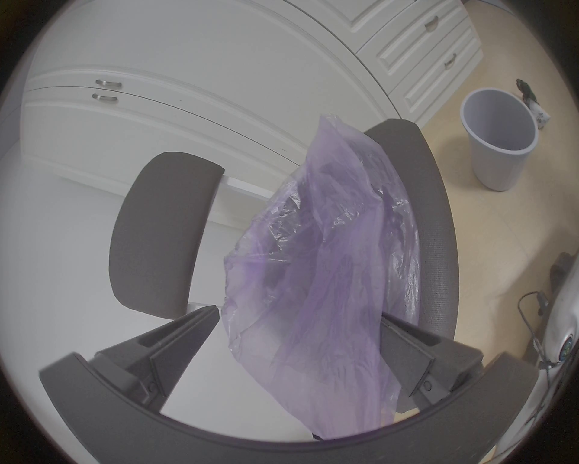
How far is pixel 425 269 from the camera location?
0.12 meters

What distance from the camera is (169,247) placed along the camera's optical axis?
276mm

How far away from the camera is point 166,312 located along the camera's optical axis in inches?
9.71

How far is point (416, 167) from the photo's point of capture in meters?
0.14

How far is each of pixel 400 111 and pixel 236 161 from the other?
63.1cm

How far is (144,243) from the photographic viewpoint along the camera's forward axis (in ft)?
0.81

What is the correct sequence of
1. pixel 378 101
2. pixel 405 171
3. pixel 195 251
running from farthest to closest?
pixel 378 101 > pixel 195 251 > pixel 405 171

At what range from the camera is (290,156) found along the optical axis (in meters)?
0.51

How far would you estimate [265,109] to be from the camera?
376 mm

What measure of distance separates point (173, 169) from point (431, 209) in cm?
47.6

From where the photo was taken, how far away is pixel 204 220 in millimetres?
334

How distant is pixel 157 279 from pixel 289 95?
1.850 feet

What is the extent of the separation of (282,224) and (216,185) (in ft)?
0.73

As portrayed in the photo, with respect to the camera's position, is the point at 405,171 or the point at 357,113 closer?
the point at 405,171

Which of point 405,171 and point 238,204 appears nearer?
point 405,171

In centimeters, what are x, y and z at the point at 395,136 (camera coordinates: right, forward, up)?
(15.0, 17.3, 13.4)

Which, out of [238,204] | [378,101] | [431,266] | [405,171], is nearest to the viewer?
[431,266]

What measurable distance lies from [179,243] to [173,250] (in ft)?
0.07

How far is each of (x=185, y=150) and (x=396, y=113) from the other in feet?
2.47

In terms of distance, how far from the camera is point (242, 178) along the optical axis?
537 mm

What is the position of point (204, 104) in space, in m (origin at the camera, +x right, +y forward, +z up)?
(-0.233, 0.321, 0.353)

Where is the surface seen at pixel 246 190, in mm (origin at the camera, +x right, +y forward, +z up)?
(-119, 413, 115)

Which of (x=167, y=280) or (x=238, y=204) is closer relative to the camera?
(x=167, y=280)
